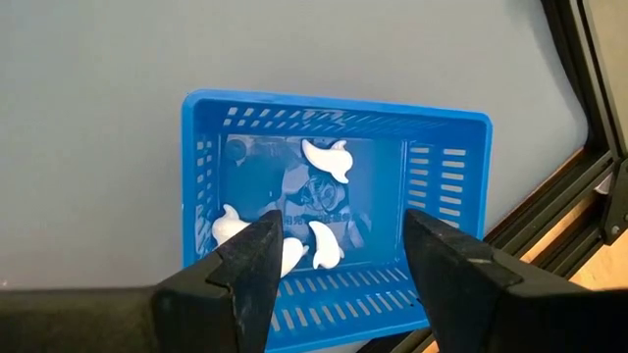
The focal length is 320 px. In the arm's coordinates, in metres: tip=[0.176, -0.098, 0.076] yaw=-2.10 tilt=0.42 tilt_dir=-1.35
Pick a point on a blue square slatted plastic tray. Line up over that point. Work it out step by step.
Blue square slatted plastic tray: at (453, 137)
Spot straight below the gripper: (284, 194)
Error right in the image ≈ 0.090 m
Error up in the image ≈ 0.034 m
Image right, in the arm's axes = (cos(yaw), sin(yaw)) = (cos(-2.10), sin(-2.10)) = (-0.505, -0.863)
Image up, in the arm's axes = (-sin(yaw), cos(yaw)) = (0.863, -0.505)
Move = error right × image right + error up × image up = 0.090 × (-0.505, -0.863) + 0.034 × (0.863, -0.505) = (-0.016, -0.095) m
Target = tip + move = (0.176, -0.098) + (-0.016, -0.095) = (0.160, -0.193) m
Distance to move = √((-0.016)² + (-0.095)²) = 0.096 m
Lined up already (within 0.02 m)? 0.096 ≥ 0.02, so no
